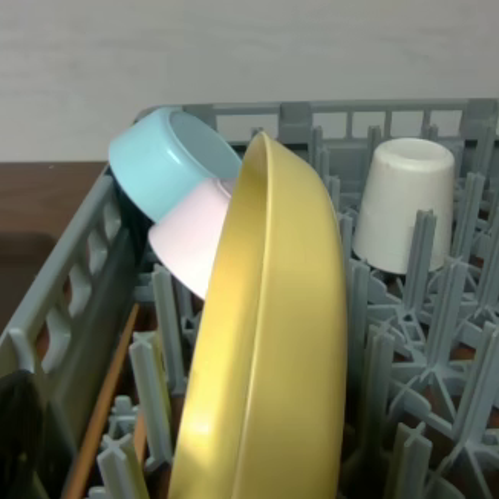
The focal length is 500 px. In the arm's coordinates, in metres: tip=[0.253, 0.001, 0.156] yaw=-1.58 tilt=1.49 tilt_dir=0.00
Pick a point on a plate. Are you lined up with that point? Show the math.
Plate: at (268, 339)
Where the gripper would land if lowered straight down: (276, 412)
Offset right in the image ≈ 0.000 m
Offset up in the image ≈ -0.001 m
Image right, in the arm's axes = (cos(yaw), sin(yaw)) = (cos(-1.58), sin(-1.58)) = (-0.009, -1.000)
Image up, in the arm's axes = (-sin(yaw), cos(yaw)) = (1.000, -0.009)
Move = offset right × image right + offset up × image up = 0.000 × (-0.009, -1.000) + (-0.001) × (1.000, -0.009) = (-0.001, 0.000) m
Goal = tip + move = (0.253, 0.001) + (-0.001, 0.000) = (0.252, 0.001) m
Length of the move = √((-0.001)² + 0.000²) = 0.001 m
Lined up (within 0.02 m)? 0.001 < 0.02, so yes
